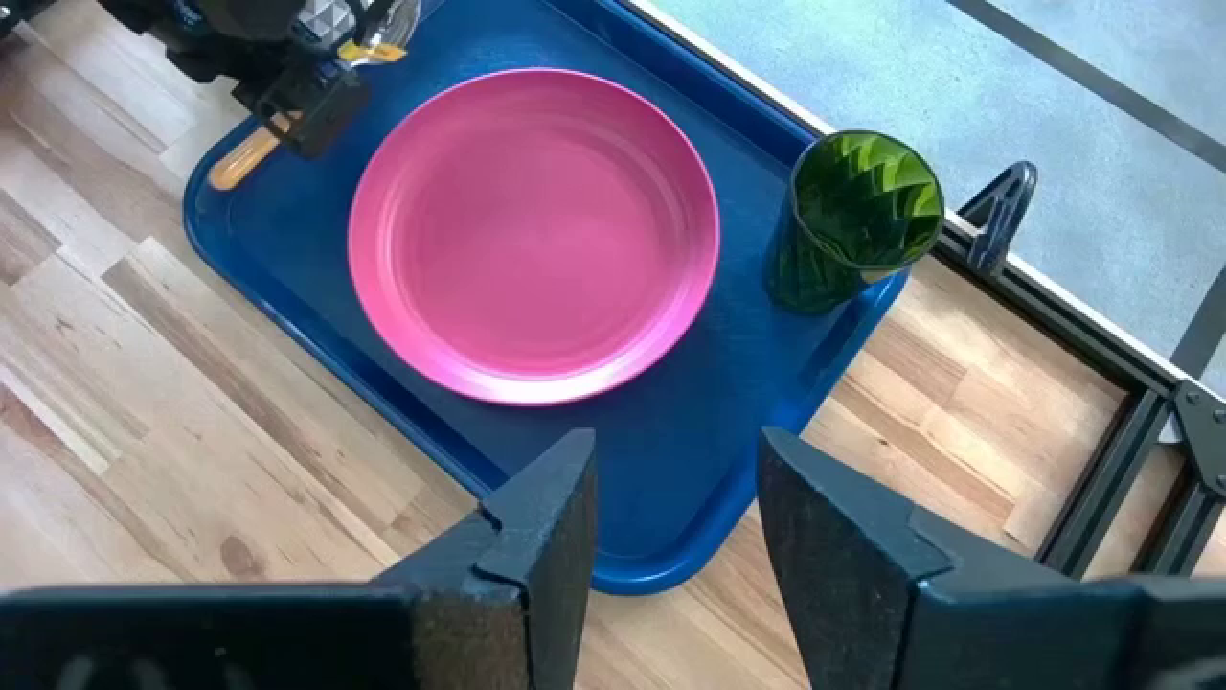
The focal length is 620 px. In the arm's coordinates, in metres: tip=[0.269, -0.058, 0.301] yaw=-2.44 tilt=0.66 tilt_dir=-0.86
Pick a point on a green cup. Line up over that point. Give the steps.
Green cup: pixel (857, 230)
Going straight down, the gripper lands at: (642, 516)
Offset right in the picture ≈ 0.147 m
Offset up in the picture ≈ 0.190 m
Picture right, in the arm's axes = (cos(yaw), sin(yaw)) = (cos(-2.44), sin(-2.44)) = (-0.764, -0.645)
Picture up, in the arm's axes = (-sin(yaw), cos(yaw)) = (0.645, -0.764)
Move = offset right * picture right + offset up * picture up = 0.147 * (-0.764, -0.645) + 0.190 * (0.645, -0.764) = (0.010, -0.240) m
Target = tip + move = (0.269, -0.058) + (0.010, -0.240) = (0.279, -0.298) m
Distance to move = sqrt(0.010^2 + (-0.240)^2) = 0.240 m
Lined up before moving (within 0.02 m)? 0.240 >= 0.02, so no
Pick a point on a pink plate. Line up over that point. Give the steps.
Pink plate: pixel (533, 221)
Going straight down, the gripper lands at: (642, 516)
Offset right in the picture ≈ -0.081 m
Offset up in the picture ≈ 0.207 m
Picture right, in the arm's axes = (cos(yaw), sin(yaw)) = (cos(-2.44), sin(-2.44)) = (-0.764, -0.645)
Picture up, in the arm's axes = (-sin(yaw), cos(yaw)) = (0.645, -0.764)
Move = offset right * picture right + offset up * picture up = -0.081 * (-0.764, -0.645) + 0.207 * (0.645, -0.764) = (0.195, -0.106) m
Target = tip + move = (0.269, -0.058) + (0.195, -0.106) = (0.464, -0.164) m
Distance to move = sqrt(0.195^2 + (-0.106)^2) = 0.222 m
Lined up before moving (within 0.02 m)? 0.222 >= 0.02, so no
